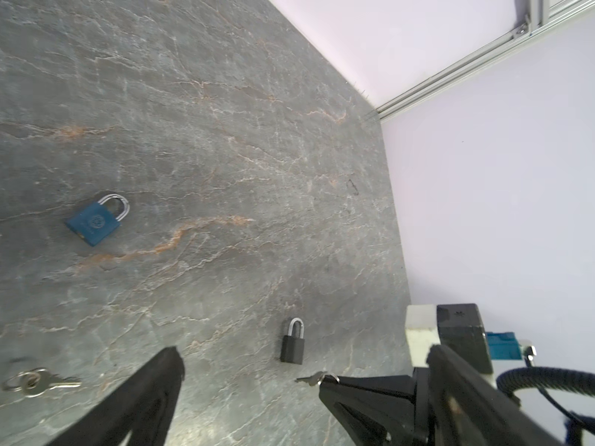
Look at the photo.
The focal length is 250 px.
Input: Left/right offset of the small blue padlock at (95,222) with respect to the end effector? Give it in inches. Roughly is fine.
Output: 6 in to the left
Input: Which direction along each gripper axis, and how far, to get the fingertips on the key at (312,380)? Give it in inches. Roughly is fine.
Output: 1 in to the right, 5 in down, 3 in forward
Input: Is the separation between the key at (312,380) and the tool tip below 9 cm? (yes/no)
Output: no
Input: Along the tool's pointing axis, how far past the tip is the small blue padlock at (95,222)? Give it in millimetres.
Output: around 113 mm
